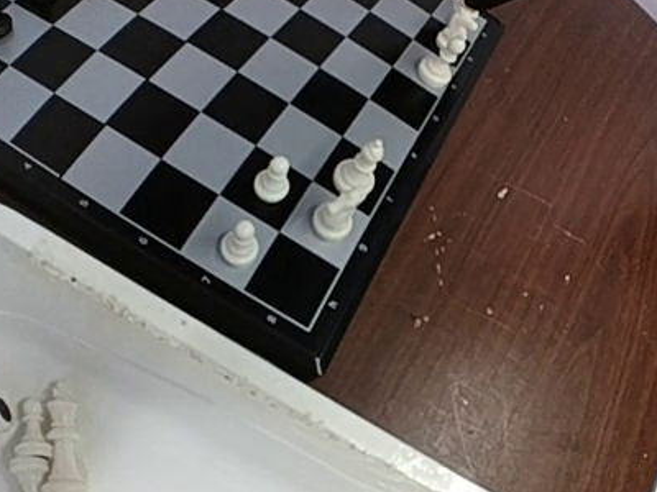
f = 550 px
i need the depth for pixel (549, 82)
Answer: 37 cm.
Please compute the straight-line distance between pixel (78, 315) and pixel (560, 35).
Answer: 41 cm.
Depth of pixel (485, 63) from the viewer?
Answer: 34 cm.
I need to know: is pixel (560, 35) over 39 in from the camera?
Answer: No.
